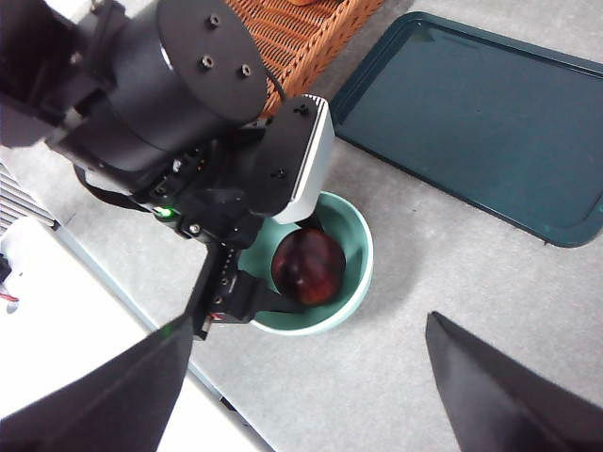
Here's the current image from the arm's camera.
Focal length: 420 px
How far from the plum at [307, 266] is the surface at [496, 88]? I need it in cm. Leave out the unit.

24.4

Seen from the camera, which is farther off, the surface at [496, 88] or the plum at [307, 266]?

surface at [496, 88]

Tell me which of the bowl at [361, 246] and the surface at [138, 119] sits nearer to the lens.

surface at [138, 119]

